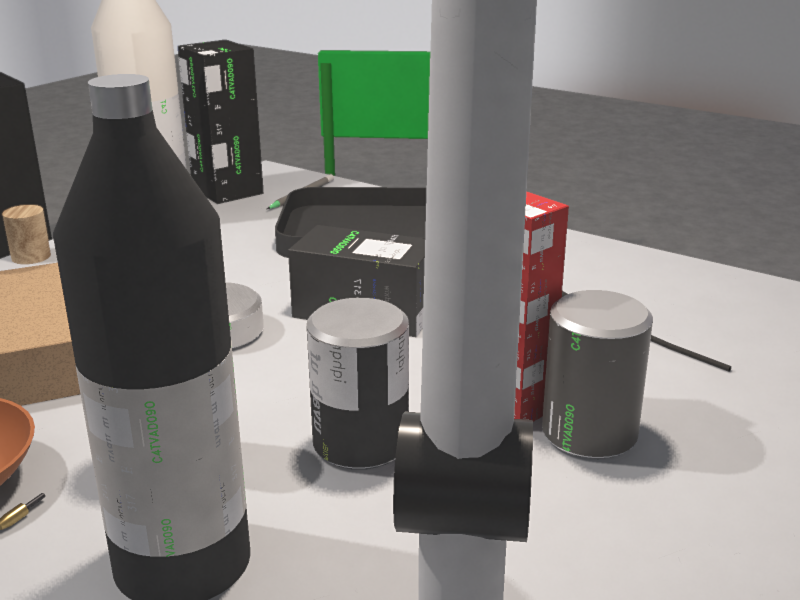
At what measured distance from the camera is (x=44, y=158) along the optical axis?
444.0 cm

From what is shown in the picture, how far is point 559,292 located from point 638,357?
8.1 centimetres

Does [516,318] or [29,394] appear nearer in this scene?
[516,318]

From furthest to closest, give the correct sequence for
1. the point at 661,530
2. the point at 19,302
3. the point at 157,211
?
the point at 19,302 → the point at 661,530 → the point at 157,211

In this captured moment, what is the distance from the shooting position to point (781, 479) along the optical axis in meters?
0.690

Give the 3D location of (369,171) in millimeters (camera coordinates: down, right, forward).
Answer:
(-576, -137, 4246)

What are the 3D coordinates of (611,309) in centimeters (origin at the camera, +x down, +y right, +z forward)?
(0.7, 15.5, 69.5)

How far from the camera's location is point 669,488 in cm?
68.1

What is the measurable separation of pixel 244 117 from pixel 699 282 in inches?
23.19

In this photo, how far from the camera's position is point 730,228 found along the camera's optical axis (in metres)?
3.606

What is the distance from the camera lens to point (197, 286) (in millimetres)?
502

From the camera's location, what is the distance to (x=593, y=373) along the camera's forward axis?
678 mm

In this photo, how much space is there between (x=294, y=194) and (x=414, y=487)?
2.687 feet

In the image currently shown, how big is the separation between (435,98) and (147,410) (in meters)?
0.248

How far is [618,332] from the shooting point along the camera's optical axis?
0.666m

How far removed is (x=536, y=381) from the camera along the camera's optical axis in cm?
74.3

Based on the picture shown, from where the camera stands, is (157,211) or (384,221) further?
(384,221)

